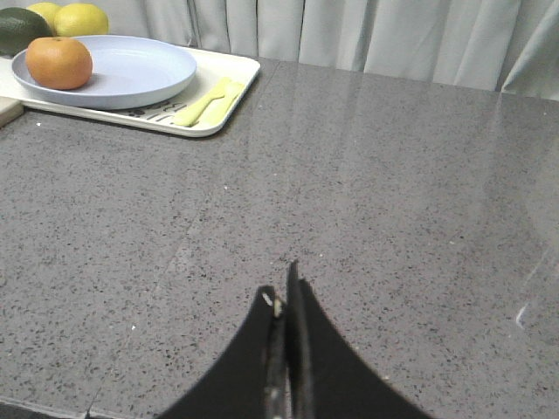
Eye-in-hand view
From where this photo was taken, how far away is the point at column 66, row 55 (centimetres)?
=> 50.9 centimeters.
I'm checking: the point at column 284, row 133 further than 100 centimeters from the camera?
=> No.
If I'm looking through this camera, how far away is the point at column 446, row 304 (centimetres)?
=> 32.3 centimeters.
Compare the depth of the point at column 241, row 208 and the point at column 370, row 328; which is closer to the camera?
=> The point at column 370, row 328.
Roughly how far is the point at column 284, row 133 from the point at column 66, row 55 in the actual scene (centimetres)?
=> 27.0 centimeters.
Let me know the depth of the point at column 123, row 233. (Unit: centimetres)
=> 35.1 centimeters.
Estimate the camera's range to the point at column 423, row 369. (Unit: centimetres)
=> 27.6 centimeters.
How far apart are the point at column 241, row 208 and the point at column 370, row 328 in real space, point to point (centimetres)?
=> 15.9 centimeters.
